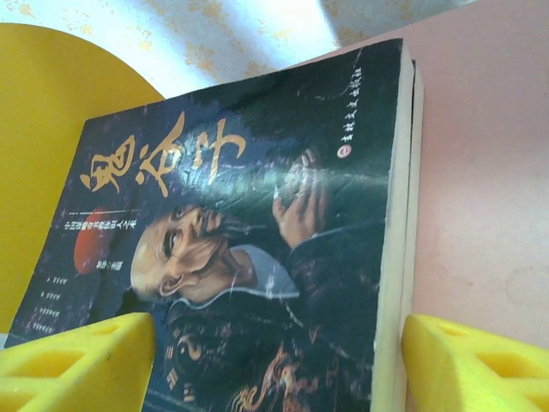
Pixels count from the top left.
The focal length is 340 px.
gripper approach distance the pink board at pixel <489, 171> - 4.6cm
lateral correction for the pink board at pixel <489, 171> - right
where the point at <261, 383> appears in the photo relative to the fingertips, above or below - below
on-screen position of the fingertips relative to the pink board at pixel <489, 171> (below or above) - below
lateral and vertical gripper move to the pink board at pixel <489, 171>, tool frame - right 7.7cm, up 3.0cm
